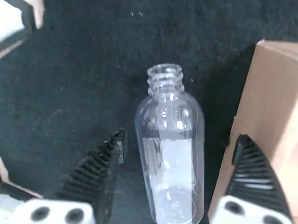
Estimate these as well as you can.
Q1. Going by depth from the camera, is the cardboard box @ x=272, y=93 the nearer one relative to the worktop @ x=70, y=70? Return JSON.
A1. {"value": true}

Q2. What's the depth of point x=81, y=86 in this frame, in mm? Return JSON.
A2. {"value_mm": 144}

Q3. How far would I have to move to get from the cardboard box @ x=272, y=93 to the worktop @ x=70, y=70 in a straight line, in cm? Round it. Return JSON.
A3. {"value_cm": 12}

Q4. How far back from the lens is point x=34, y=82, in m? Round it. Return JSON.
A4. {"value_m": 0.14}

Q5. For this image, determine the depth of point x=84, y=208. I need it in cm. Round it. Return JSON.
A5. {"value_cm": 8}

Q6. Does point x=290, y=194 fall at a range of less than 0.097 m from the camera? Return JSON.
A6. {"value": false}

